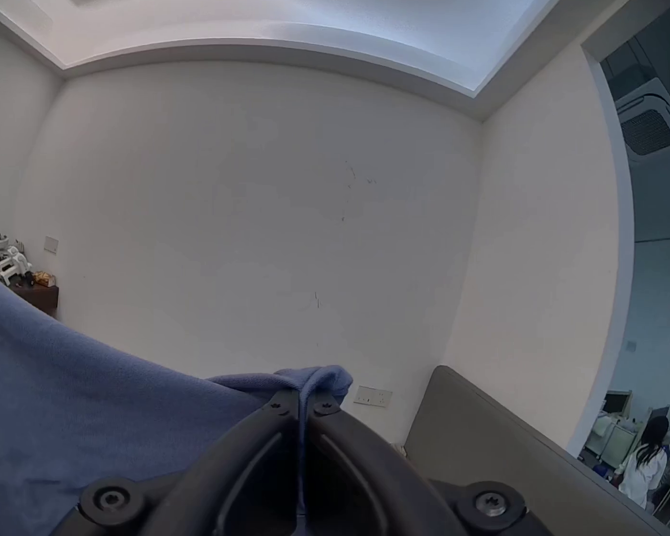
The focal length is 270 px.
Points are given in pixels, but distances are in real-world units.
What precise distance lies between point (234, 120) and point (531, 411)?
1749 millimetres

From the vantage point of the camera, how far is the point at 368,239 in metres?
1.249

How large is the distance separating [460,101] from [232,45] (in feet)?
4.222

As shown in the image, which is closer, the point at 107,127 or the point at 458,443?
the point at 458,443

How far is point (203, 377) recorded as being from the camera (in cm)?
117.4

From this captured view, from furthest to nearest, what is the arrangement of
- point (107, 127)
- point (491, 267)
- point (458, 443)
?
point (107, 127) → point (491, 267) → point (458, 443)

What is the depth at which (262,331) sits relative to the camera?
1203 mm

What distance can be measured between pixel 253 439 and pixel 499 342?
106.8 cm

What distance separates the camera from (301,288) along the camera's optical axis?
122.2cm

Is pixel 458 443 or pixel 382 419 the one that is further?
pixel 382 419

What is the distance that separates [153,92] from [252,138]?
32.00 inches

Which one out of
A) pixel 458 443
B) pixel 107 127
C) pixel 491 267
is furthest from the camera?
pixel 107 127

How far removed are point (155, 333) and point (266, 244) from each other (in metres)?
0.751

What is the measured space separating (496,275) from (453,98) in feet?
3.190

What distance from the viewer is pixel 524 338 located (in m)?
0.760

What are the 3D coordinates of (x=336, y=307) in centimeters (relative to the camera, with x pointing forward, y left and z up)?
(123.0, -1.0, -18.1)

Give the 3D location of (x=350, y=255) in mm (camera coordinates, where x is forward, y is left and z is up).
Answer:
(1241, -71, 59)

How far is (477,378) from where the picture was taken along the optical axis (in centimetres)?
93.5

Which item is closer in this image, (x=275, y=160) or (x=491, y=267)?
(x=491, y=267)

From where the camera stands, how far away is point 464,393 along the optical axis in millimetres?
915

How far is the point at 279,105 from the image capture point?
1239mm

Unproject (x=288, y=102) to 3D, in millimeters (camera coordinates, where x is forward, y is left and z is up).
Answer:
(1243, 227, 872)

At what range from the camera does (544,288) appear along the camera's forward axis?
730 mm
